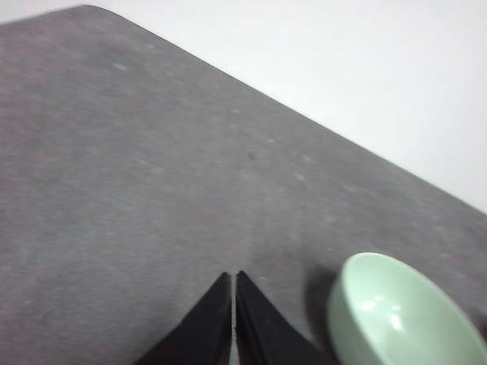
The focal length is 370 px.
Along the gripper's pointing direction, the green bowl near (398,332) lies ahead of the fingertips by 16.2 centimetres.
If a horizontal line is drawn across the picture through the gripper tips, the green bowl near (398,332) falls below it.
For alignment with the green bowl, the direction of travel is right.
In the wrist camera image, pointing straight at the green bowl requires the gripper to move down.
